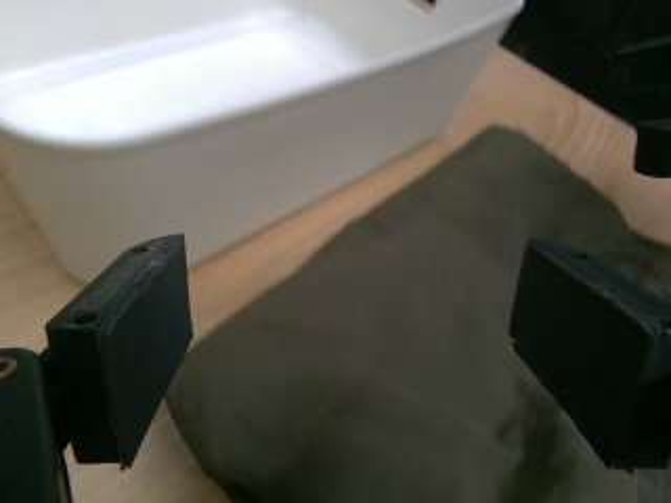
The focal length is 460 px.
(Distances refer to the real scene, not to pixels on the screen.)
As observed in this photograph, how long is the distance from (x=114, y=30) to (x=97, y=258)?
0.20 metres

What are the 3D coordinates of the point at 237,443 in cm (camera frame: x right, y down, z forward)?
(-3.5, 6.8, 15.8)

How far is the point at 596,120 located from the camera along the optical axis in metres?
0.38

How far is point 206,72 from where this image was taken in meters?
0.31

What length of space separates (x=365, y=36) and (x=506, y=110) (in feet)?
0.40

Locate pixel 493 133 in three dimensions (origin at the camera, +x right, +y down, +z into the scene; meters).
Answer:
(0.098, -0.074, 0.289)

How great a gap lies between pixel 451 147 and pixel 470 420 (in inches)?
7.52

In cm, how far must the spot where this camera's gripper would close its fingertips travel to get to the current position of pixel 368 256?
10.8

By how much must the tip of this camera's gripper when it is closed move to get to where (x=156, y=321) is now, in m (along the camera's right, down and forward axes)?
(-0.037, 0.006, -0.031)

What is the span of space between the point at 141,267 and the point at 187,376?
0.10 metres

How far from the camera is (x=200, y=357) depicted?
0.17 metres

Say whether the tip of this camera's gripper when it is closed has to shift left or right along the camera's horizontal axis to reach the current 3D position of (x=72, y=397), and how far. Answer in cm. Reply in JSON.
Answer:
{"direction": "left", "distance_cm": 4.3}

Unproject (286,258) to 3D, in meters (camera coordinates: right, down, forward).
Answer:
(-0.025, 0.004, 0.228)

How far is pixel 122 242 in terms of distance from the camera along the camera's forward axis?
16.3cm

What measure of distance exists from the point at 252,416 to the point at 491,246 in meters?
0.15

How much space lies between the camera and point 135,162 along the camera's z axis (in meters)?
0.13

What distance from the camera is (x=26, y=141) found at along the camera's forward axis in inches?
4.67

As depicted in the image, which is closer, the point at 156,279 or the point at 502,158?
the point at 156,279

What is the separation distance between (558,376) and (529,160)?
225 millimetres

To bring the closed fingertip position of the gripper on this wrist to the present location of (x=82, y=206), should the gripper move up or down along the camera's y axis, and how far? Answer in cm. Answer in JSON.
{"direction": "up", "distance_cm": 2.1}

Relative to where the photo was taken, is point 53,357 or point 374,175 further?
point 374,175

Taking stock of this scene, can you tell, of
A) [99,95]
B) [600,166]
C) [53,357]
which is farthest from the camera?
[600,166]

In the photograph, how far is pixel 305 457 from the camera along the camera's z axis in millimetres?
160

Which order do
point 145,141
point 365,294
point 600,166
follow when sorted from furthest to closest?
point 600,166 > point 365,294 > point 145,141

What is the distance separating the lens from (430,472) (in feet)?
0.54

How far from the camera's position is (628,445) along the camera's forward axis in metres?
0.07
